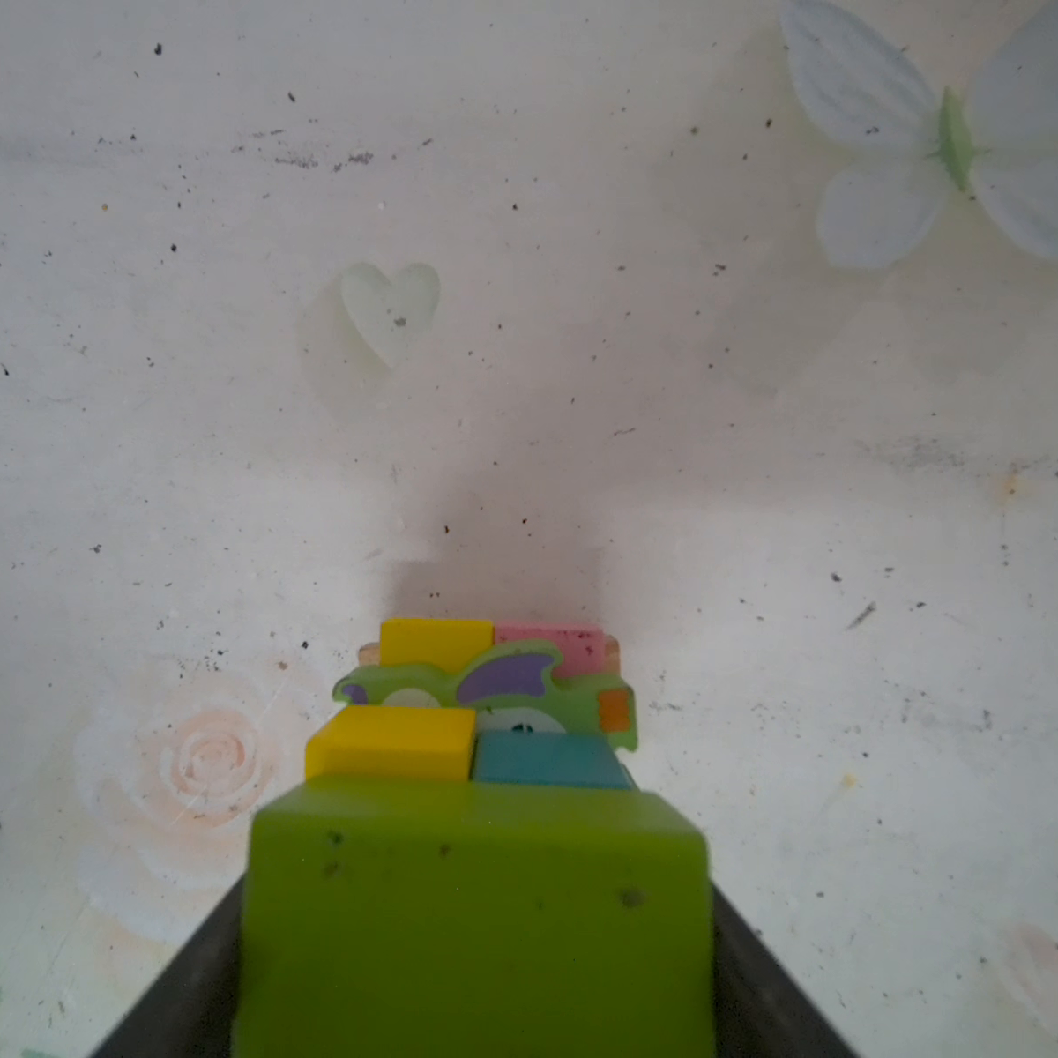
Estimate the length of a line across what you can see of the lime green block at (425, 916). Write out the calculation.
True span: about 6.0 cm
Opposite edges: (242, 916), (710, 916)
Apparent span = 710 - 242 = 468 px
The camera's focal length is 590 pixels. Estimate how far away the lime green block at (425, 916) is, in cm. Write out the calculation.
Distance from the camera = focal length * true span / apparent span = 590 * 6.0 / 468 = 7.6 cm
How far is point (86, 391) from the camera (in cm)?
20.5
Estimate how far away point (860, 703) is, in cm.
19.2
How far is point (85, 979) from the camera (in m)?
0.207
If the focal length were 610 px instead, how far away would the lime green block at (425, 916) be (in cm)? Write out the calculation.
Distance from the camera = focal length * true span / apparent span = 610 * 6.0 / 468 = 7.8 cm
